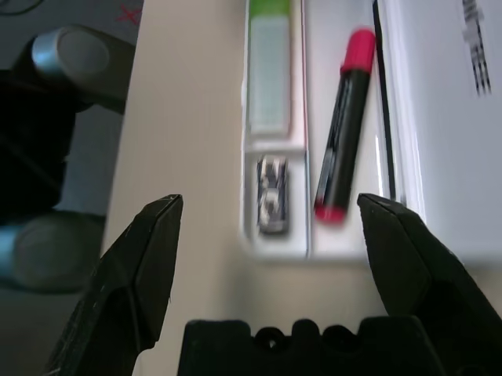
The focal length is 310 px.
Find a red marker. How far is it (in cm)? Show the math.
Location: (339, 164)
Opposite edges: (331, 122), (360, 128)
Span in the image = √((360 - 331)² + (128 - 122)²) = 30 px
Actual span ≈ 1.7 cm
Distance from the camera = focal length · actual span / span in the image = 310 · 1.7 / 30 = 17.6 cm
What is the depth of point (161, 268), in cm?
9.9
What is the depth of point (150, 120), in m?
0.21
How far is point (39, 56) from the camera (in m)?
0.36
